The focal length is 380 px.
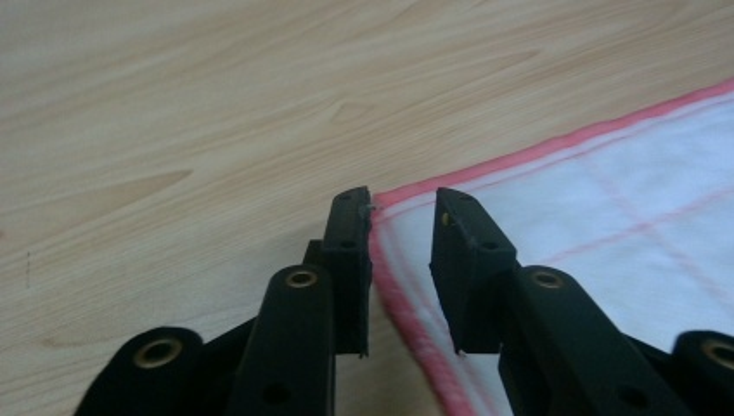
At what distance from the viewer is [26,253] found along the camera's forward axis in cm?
14.3

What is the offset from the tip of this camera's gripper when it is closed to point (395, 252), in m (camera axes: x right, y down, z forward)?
(0.001, 0.014, 0.026)

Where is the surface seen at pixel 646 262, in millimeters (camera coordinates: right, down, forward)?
(100, 19, 133)

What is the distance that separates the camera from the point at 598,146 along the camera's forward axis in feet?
0.526

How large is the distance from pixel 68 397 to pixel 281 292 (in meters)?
0.102

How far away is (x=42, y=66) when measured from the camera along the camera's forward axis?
19.8 centimetres

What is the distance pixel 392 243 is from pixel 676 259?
0.334 ft

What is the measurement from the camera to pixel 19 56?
0.665 ft

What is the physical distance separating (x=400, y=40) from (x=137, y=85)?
0.137 metres

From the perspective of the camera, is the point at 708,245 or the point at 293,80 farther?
the point at 293,80

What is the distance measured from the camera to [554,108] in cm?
17.2

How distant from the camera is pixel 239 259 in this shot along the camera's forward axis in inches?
5.46

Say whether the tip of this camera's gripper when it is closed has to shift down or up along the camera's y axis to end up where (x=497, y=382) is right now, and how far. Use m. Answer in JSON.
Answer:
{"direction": "down", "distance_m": 0.052}

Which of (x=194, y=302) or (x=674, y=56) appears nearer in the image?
(x=194, y=302)

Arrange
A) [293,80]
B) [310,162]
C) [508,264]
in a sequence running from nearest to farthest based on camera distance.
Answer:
[508,264], [310,162], [293,80]

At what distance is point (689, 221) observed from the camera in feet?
0.463

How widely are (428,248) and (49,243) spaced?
5.74 inches

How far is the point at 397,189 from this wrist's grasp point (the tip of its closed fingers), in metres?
0.042

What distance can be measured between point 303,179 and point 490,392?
10.2 cm

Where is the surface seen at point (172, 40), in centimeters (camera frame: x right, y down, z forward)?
(-10.8, -9.3, 20.6)

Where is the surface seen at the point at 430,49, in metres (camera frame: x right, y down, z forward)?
(0.033, -0.083, 0.195)

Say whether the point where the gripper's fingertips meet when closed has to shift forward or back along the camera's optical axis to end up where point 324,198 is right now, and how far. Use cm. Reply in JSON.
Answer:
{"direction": "forward", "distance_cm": 3.9}

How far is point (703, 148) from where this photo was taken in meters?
0.158

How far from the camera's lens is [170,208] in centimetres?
15.1

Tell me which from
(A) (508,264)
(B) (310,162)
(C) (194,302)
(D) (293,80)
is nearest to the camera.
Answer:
(A) (508,264)

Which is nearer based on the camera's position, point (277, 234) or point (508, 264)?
point (508, 264)

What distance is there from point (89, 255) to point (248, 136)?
7.7 centimetres
